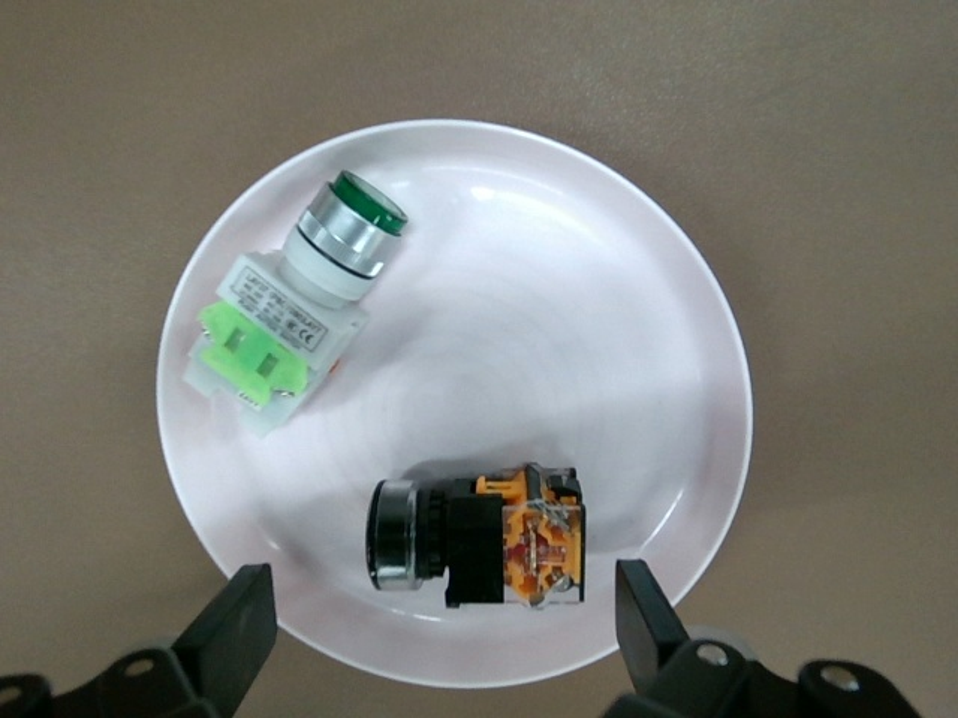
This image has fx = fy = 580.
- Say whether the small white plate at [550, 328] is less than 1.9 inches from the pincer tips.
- Nope
